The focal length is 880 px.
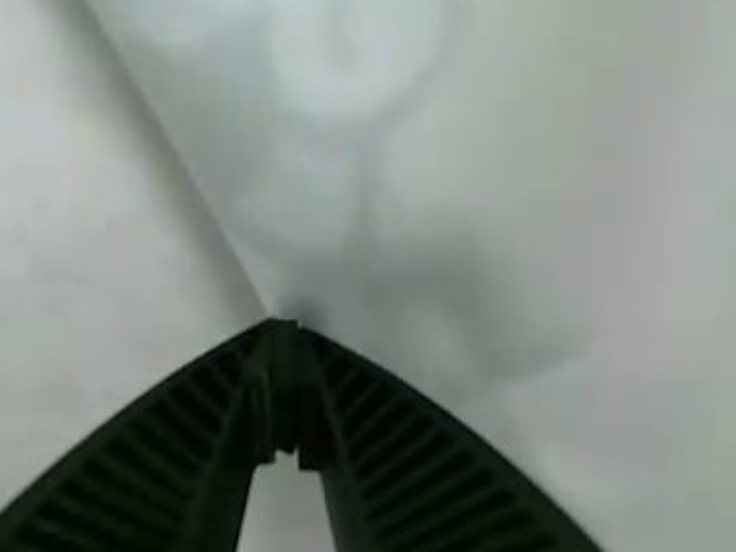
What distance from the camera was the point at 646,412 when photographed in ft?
0.504

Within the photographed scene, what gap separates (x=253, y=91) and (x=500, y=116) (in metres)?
0.040

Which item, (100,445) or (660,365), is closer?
(100,445)

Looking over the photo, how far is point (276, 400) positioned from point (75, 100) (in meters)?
0.059

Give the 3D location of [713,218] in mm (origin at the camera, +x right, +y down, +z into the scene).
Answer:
(57, -10, 147)

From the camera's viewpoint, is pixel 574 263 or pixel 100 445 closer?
pixel 100 445

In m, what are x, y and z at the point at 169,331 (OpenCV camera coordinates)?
(-0.033, 0.009, 0.147)

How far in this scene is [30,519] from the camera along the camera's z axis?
0.092m

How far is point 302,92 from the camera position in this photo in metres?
0.140

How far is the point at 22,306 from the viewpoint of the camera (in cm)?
14.5

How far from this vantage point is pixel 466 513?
0.095 metres

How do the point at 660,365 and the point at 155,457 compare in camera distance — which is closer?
the point at 155,457

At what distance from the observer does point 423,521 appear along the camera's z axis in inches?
3.68

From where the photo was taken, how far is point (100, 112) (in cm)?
14.0

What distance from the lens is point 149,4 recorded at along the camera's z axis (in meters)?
0.135

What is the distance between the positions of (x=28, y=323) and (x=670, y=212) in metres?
0.107

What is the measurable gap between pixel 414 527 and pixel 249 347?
0.044 meters

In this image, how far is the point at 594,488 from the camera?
0.515 feet

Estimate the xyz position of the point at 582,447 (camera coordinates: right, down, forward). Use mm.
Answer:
(37, 29, 155)

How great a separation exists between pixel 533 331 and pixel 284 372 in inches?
1.87
